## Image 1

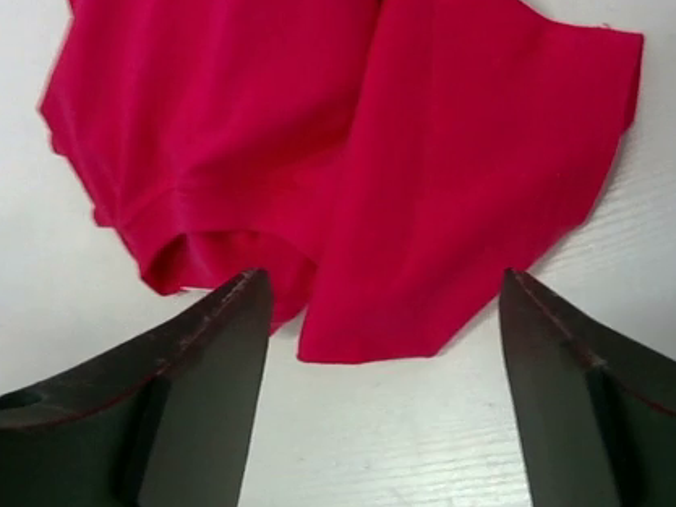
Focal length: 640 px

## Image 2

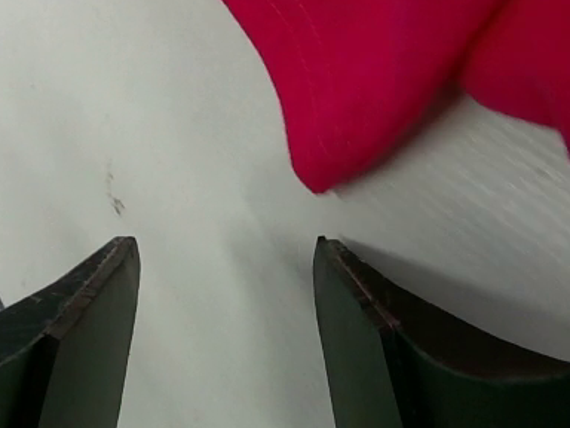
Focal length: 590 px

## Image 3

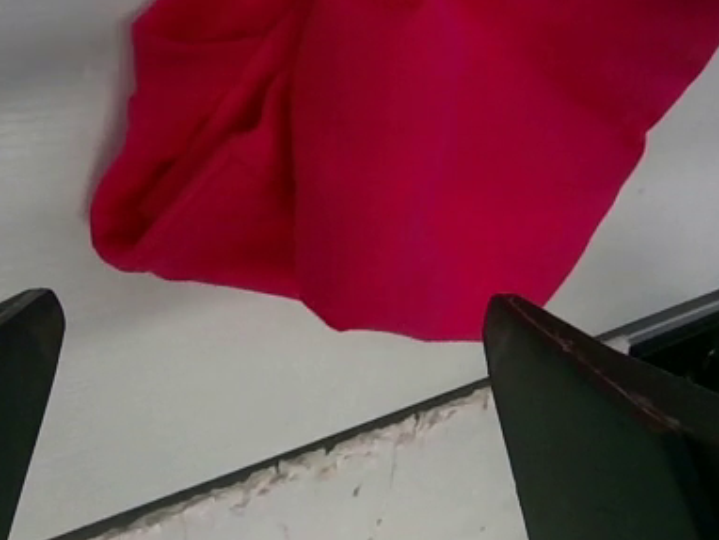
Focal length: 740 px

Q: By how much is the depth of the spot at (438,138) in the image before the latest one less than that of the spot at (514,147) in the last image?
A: 13 cm.
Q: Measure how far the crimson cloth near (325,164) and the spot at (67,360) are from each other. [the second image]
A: ~8 cm.
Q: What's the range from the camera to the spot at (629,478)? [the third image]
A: ~9 cm.
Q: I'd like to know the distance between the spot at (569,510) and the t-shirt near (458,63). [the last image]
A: ~15 cm.
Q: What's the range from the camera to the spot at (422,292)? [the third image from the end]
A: ~28 cm.
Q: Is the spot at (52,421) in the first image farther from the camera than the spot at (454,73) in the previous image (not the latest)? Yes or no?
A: No.
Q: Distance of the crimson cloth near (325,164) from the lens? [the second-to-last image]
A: ~14 cm.
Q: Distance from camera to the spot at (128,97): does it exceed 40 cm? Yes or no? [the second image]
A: No.
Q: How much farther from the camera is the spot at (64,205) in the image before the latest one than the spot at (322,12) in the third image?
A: 5 cm.
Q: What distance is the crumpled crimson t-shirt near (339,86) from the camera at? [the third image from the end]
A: ~27 cm.
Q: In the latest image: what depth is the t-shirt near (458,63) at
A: ~22 cm.
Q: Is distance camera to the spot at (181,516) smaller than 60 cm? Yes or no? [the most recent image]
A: Yes.
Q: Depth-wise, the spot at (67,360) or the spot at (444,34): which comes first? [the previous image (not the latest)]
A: The spot at (67,360).
